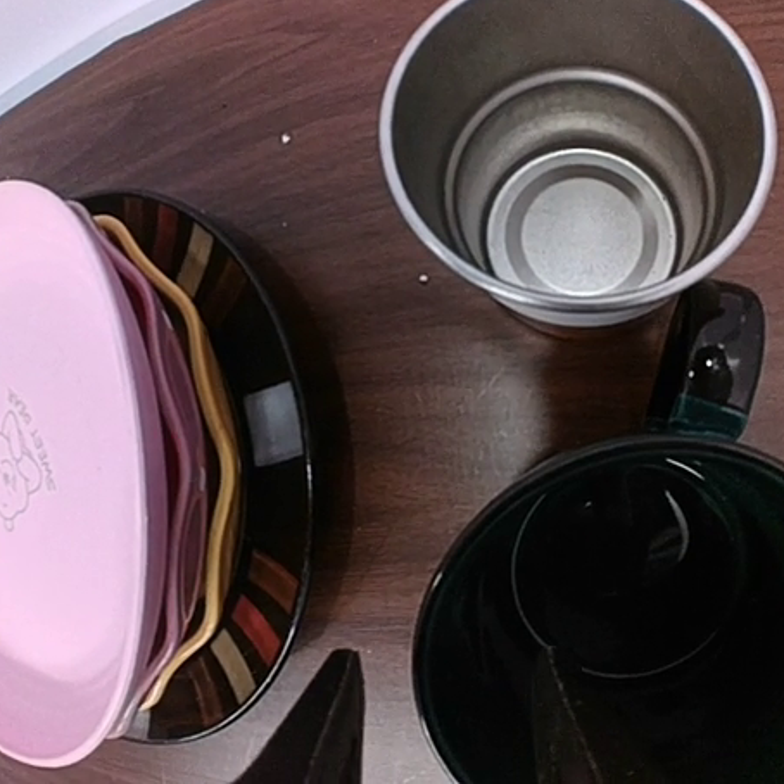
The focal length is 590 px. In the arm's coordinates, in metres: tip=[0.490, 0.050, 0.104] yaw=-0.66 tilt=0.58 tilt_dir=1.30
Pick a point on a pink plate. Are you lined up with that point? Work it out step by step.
Pink plate: at (21, 455)
Spot straight below the gripper: (463, 654)
Gap right in the image ≈ -0.159 m
Gap up in the image ≈ 0.035 m
Image right, in the arm's axes = (cos(yaw), sin(yaw)) = (cos(-0.66), sin(-0.66)) = (0.790, -0.613)
Image up, in the arm's axes = (-sin(yaw), cos(yaw)) = (0.613, 0.790)
Move = gap right * image right + gap up * image up = -0.159 * (0.790, -0.613) + 0.035 * (0.613, 0.790) = (-0.104, 0.125) m
Goal = tip + move = (0.490, 0.050) + (-0.104, 0.125) = (0.386, 0.175) m
Distance to move = sqrt((-0.104)^2 + 0.125^2) = 0.163 m
Lined up (within 0.02 m)? 0.163 >= 0.02, so no
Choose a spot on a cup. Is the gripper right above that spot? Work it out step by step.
Cup: at (577, 118)
Spot straight below the gripper: (463, 654)
Gap right in the image ≈ 0.027 m
Gap up in the image ≈ 0.128 m
Image right, in the arm's axes = (cos(yaw), sin(yaw)) = (cos(-0.66), sin(-0.66)) = (0.790, -0.613)
Image up, in the arm's axes = (-sin(yaw), cos(yaw)) = (0.613, 0.790)
Move = gap right * image right + gap up * image up = 0.027 * (0.790, -0.613) + 0.128 * (0.613, 0.790) = (0.100, 0.085) m
Goal = tip + move = (0.490, 0.050) + (0.100, 0.085) = (0.590, 0.135) m
Distance to move = sqrt(0.100^2 + 0.085^2) = 0.131 m
Lined up (within 0.02 m)? 0.131 >= 0.02, so no
